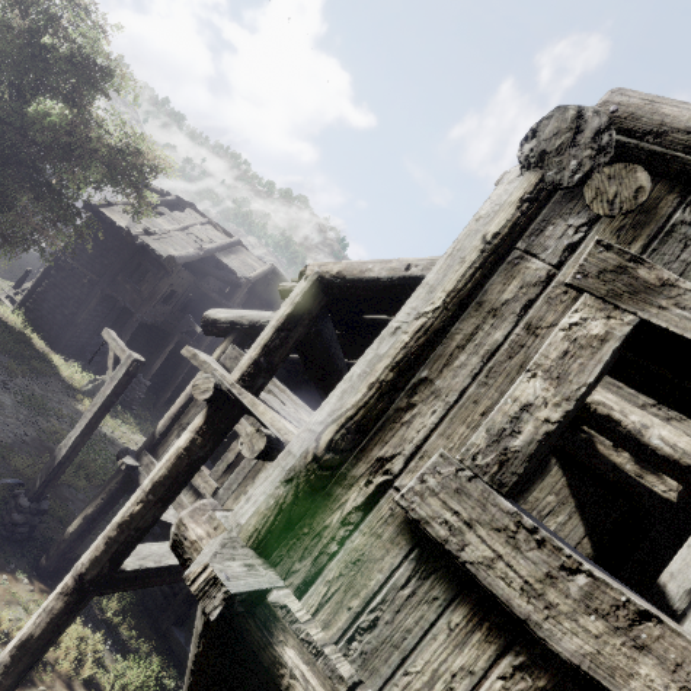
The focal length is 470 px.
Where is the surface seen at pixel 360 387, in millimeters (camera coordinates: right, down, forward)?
(62, 207, 2303)

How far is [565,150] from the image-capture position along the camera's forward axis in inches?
94.0

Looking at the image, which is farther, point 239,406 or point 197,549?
point 239,406

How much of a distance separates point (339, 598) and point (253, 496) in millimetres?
613

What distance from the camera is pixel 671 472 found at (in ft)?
19.0

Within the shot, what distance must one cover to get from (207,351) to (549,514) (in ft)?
64.6

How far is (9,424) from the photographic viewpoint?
40.2 feet

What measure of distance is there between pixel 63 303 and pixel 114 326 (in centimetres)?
348

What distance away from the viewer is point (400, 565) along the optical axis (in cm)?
203

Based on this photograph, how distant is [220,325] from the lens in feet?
28.6

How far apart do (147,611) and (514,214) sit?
435 inches

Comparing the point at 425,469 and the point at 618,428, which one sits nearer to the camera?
the point at 425,469

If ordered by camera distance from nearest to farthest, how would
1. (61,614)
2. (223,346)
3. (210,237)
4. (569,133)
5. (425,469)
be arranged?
1. (425,469)
2. (569,133)
3. (61,614)
4. (223,346)
5. (210,237)

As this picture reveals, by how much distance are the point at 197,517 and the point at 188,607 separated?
9075 millimetres

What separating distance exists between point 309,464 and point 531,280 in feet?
4.48

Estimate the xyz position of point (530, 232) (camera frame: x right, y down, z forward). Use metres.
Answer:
(0.88, -0.55, 2.36)

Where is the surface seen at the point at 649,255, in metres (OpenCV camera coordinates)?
(1.30, -0.39, 2.16)

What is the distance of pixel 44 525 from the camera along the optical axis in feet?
31.7

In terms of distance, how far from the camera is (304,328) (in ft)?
17.6

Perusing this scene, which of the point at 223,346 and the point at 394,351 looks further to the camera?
the point at 223,346

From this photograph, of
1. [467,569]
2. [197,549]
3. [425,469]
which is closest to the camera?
[467,569]

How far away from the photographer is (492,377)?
2.18m

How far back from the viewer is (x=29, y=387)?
15172 millimetres
